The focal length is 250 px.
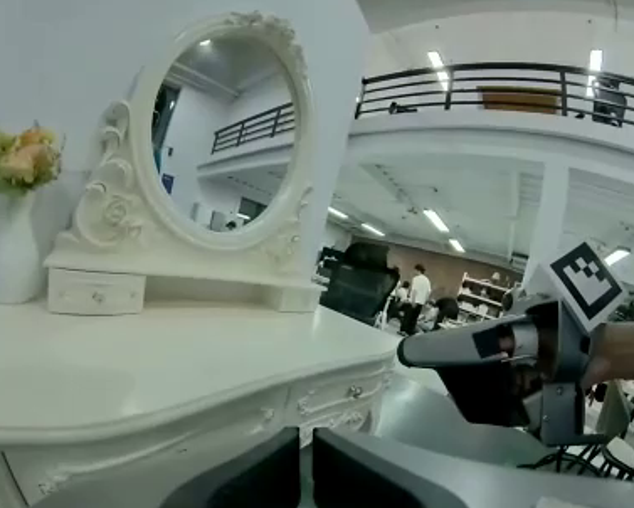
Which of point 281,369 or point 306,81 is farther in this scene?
point 306,81

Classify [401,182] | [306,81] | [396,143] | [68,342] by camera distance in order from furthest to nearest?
1. [401,182]
2. [396,143]
3. [306,81]
4. [68,342]

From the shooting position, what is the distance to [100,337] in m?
0.294

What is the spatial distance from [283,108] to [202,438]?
917 millimetres

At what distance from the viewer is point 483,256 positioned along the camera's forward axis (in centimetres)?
476.9

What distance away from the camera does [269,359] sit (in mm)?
416

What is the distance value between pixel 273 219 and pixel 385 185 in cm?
389.5

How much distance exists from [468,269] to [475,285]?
37.4 cm

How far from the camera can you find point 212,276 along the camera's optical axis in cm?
59.6

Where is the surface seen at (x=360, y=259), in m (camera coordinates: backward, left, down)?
(-1.685, -0.288, 0.035)

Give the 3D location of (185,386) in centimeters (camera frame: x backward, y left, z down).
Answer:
(-26.3, 16.5, 15.9)

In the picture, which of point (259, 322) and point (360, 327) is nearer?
point (259, 322)

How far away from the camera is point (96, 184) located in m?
0.427

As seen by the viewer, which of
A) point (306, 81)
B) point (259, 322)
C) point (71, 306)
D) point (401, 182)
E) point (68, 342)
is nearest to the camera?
point (68, 342)

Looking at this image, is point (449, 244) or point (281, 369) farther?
point (449, 244)

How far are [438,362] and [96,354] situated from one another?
405 millimetres

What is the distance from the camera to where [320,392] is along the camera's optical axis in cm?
47.8

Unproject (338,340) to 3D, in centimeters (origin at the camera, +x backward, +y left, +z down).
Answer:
(-63.7, -5.9, 22.5)

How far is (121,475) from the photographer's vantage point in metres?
0.165

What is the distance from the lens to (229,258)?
0.702 meters

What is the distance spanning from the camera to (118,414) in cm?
17.7

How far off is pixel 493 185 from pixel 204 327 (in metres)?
3.866

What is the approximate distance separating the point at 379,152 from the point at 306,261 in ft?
8.590
